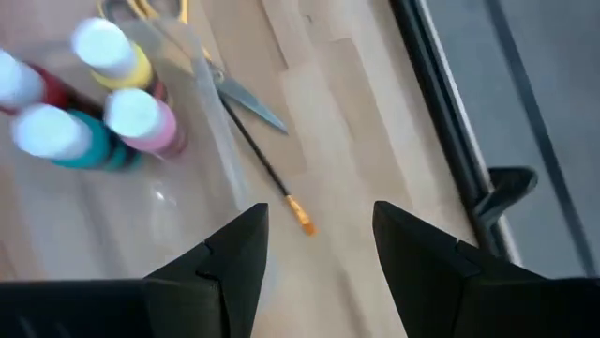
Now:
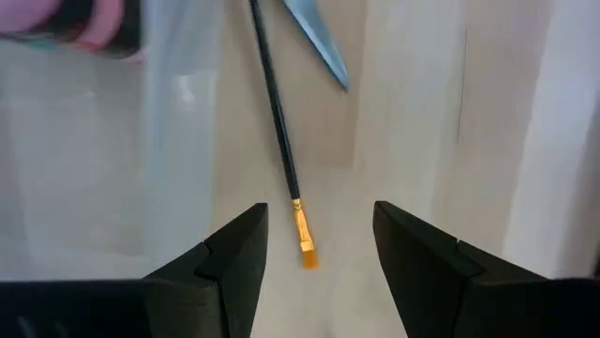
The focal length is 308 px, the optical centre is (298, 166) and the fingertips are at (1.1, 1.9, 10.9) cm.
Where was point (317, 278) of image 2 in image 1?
[318, 239]
